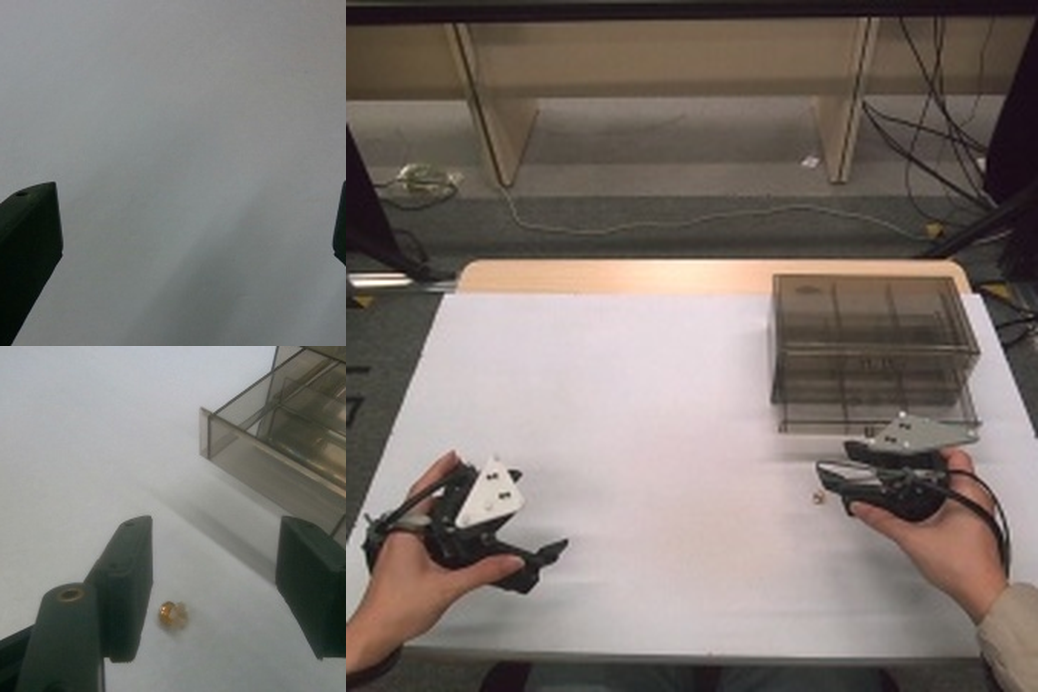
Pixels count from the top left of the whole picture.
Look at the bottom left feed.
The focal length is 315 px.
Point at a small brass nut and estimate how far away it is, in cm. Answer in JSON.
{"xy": [172, 613], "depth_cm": 14.8}
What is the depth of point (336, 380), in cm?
16.4
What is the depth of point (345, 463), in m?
0.184
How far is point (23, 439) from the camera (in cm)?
22.8
